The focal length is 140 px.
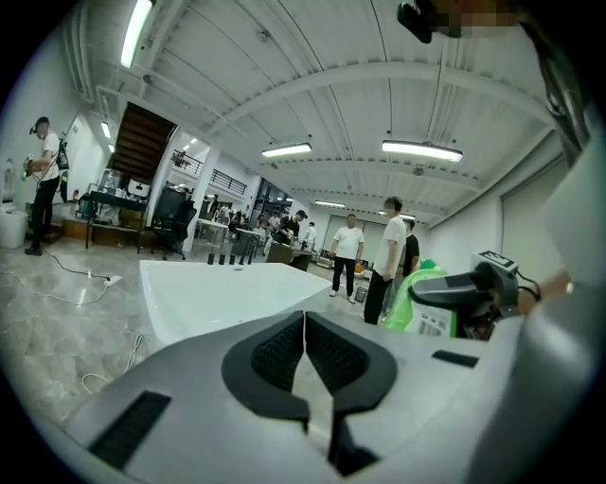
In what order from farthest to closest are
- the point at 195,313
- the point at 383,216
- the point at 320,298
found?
the point at 383,216, the point at 320,298, the point at 195,313

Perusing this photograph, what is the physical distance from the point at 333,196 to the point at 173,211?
4.724 m

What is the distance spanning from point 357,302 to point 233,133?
4684 mm

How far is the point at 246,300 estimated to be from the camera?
2.343ft

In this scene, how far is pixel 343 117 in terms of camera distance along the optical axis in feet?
5.644

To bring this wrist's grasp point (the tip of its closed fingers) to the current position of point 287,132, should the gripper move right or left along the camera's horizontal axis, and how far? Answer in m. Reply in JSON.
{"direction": "left", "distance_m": 0.282}

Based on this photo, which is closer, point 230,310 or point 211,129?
point 230,310

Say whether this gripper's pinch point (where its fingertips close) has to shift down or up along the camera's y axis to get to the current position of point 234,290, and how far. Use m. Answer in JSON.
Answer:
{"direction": "down", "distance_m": 0.235}

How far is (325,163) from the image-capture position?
3.084m

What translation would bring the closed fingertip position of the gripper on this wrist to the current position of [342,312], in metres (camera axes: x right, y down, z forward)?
(0.652, 1.083, 2.018)

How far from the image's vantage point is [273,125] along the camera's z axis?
2.245 metres

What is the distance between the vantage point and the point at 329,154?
2802mm

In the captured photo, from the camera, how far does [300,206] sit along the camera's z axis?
206.98 inches

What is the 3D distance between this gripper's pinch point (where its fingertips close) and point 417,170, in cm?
282.5

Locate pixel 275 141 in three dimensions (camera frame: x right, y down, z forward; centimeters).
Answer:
(-58.4, -225.5, 277.0)

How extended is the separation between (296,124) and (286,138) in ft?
1.746

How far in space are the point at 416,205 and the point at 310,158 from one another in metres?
3.472

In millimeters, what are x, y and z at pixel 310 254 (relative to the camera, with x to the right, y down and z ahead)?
(174, 249, 2834)

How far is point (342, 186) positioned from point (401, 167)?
209.0cm

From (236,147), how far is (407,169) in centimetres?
414.6

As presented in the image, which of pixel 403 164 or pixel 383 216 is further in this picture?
pixel 383 216

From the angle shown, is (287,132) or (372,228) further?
(372,228)

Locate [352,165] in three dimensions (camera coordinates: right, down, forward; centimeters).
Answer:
(111.2, -166.3, 278.8)

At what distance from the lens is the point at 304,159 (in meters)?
3.269

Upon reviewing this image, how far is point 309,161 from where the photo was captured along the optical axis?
10.765 feet

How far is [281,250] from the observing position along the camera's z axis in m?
2.387

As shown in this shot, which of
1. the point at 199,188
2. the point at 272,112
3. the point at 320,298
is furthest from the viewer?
the point at 199,188
